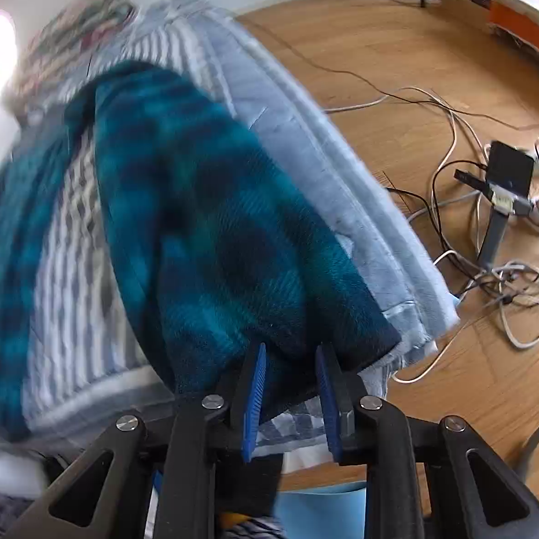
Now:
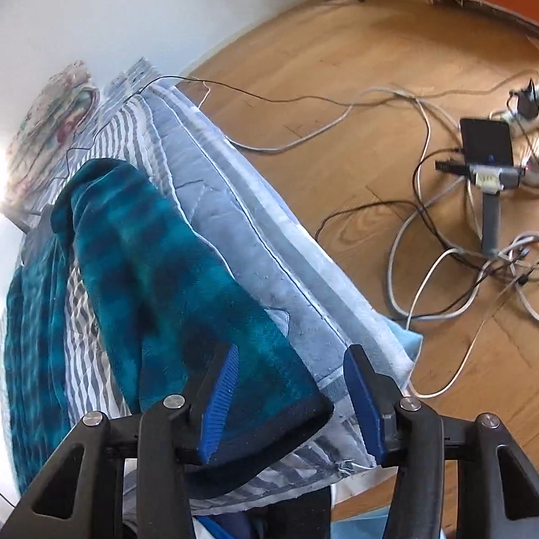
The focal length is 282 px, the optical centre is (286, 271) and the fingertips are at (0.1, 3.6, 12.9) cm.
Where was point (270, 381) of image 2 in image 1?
[339, 308]
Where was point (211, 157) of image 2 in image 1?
[275, 83]
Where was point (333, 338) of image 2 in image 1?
[396, 276]
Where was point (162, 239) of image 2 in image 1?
[216, 138]
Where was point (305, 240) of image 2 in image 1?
[372, 181]
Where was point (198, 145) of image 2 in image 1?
[260, 70]
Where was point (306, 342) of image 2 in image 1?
[369, 274]
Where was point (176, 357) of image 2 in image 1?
[213, 262]
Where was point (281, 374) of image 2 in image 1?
[350, 302]
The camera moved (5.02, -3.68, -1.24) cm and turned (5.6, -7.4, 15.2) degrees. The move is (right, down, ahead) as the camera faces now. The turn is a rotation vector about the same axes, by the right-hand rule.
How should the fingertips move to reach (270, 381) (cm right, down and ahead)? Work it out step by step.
In image 1: (339, 308)
Lens distortion: small
Corrected for the turn = (339, 308) rotated by (-5.6, 7.4, -15.2) degrees = (391, 317)
Parallax in x = 391 - 270 = 121 px
Pixels from centre = 391 - 286 = 105 px
Depth = (focal length × move right - pixels from centre × move ahead) / parallax = (282 × 5.02 - 105 × (-1.24)) / 121 = (1415.64 - (-130.2)) / 121 = 1545.84 / 121 = 12.8 cm
Right of the camera ≈ -0.8 cm
Down from the camera ≈ 5.3 cm
From the fingertips = (right, down, depth) - fingertips = (-0.8, 5.3, 12.8) - (0.1, 3.6, 12.9) = (-0.9, 1.7, -0.1) cm
If I closed now, would that point be between the fingertips? maybe
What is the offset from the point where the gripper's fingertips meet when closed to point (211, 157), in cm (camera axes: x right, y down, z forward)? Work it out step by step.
In image 1: (275, 83)
Lens distortion: large, but it mostly cancels out here
Corrected for the turn = (275, 83) rotated by (-5.6, 7.4, -15.2) degrees = (268, 125)
Parallax in x = 268 - 211 = 57 px
Pixels from centre = 268 - 286 = -18 px
Depth = (focal length × move right - pixels from centre × move ahead) / parallax = (282 × 5.02 - (-18) × (-1.24)) / 57 = (1415.64 - 22.32) / 57 = 1393.32 / 57 = 24.4 cm
Right of the camera ≈ -7.1 cm
Down from the camera ≈ -10.8 cm
From the fingertips = (right, down, depth) - fingertips = (-7.1, -10.8, 24.4) - (0.1, 3.6, 12.9) = (-7.2, -14.4, 11.5) cm
If I closed now, would that point be between the fingertips? no
